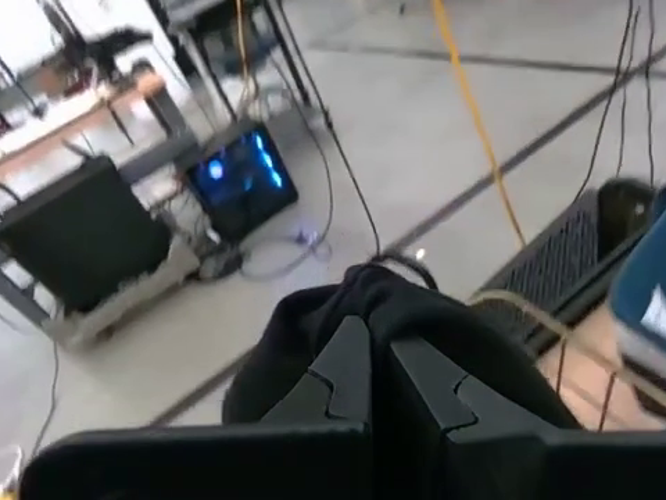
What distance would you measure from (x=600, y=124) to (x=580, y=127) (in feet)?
0.263

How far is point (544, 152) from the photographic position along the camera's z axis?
6.822ft

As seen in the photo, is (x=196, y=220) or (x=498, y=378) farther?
(x=196, y=220)

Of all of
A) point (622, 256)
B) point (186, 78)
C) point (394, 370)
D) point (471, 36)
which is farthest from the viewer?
point (471, 36)

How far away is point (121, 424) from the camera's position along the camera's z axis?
1.635m

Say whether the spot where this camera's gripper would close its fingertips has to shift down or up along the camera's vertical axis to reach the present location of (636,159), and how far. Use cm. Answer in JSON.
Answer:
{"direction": "up", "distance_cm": 38.9}

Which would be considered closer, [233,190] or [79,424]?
[79,424]

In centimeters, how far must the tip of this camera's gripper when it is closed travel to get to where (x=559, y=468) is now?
7.4

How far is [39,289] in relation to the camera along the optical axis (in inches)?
88.79

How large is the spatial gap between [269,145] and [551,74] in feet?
5.619

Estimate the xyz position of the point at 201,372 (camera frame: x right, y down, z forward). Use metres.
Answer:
(-0.499, 0.466, 1.694)

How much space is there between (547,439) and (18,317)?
3158 mm

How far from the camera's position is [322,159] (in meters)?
2.769

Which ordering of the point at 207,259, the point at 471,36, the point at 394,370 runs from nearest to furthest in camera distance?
the point at 394,370
the point at 207,259
the point at 471,36

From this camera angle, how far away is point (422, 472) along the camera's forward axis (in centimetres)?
6.9

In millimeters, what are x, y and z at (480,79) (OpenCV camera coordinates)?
(946, -1090, 2886)

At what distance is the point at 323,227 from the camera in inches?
86.07

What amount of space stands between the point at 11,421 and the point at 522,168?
97.88 inches

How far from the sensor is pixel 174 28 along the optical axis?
253.4cm

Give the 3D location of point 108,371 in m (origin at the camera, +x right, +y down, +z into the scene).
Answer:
(-0.959, 0.519, 1.899)

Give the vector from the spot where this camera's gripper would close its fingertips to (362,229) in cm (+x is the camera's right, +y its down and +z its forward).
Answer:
(12.5, -11.2, 194.7)

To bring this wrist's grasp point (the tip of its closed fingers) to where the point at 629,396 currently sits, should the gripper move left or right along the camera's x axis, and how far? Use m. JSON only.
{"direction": "right", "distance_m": 0.201}

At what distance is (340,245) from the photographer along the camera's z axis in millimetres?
2021

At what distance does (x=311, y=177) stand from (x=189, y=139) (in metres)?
0.700

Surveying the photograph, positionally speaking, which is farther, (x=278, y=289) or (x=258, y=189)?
(x=258, y=189)

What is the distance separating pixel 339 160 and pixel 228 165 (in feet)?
2.361

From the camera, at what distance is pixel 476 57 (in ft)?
10.480
